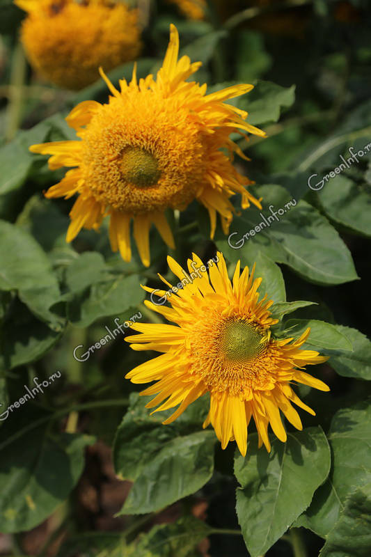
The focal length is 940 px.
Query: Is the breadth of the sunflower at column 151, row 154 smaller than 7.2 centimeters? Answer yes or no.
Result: no
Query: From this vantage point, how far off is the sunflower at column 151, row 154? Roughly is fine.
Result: 59 centimeters
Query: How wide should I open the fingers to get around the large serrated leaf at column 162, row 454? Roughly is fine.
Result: 9 centimeters
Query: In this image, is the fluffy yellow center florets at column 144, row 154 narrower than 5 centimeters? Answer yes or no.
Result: no
